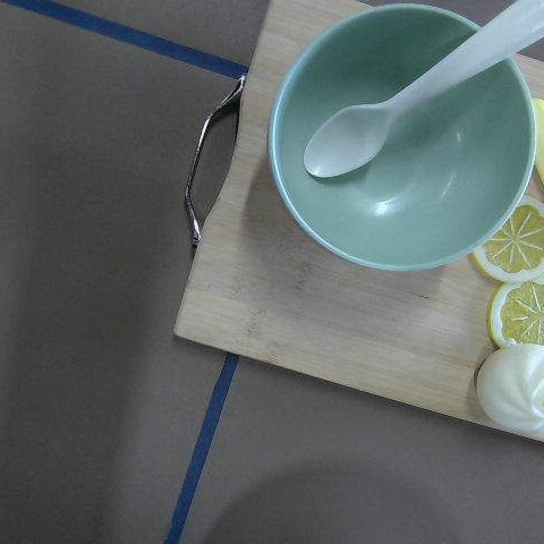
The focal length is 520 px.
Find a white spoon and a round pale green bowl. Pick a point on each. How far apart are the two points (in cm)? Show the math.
White spoon: pixel (351, 136), depth ~ 30.4 cm
Round pale green bowl: pixel (447, 180), depth ~ 31.1 cm
Difference in the image plane ~ 6.3 cm
Depth difference = 31.1 - 30.4 = 0.7 cm
Total distance = sqrt(difference in the image plane**2 + depth difference**2) = sqrt(6.3**2 + 0.7**2) = 6.3 cm
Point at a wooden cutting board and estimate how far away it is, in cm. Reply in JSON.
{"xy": [270, 297], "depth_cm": 34.6}
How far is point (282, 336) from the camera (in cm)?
34.9
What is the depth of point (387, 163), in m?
0.32
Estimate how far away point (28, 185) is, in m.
0.34
